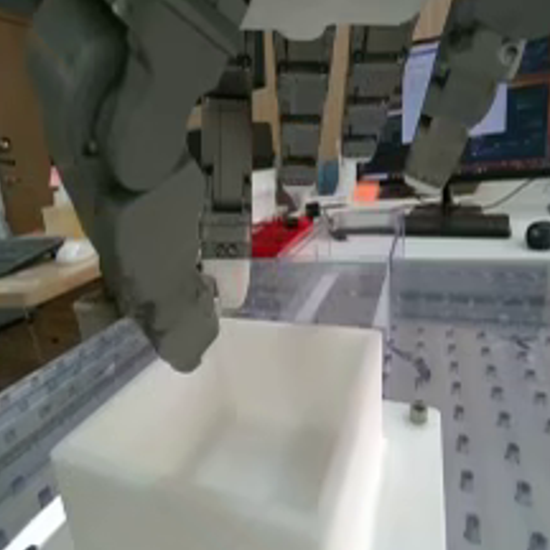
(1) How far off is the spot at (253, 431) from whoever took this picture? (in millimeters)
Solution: approx. 198 mm
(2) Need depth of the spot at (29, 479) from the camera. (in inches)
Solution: approx. 8.3 in
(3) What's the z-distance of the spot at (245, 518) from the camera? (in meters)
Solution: approx. 0.104 m
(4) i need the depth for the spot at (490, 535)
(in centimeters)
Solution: approx. 14.8 cm
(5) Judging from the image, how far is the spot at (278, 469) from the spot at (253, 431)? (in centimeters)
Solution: approx. 2.9 cm
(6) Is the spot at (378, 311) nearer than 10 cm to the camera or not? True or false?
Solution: false
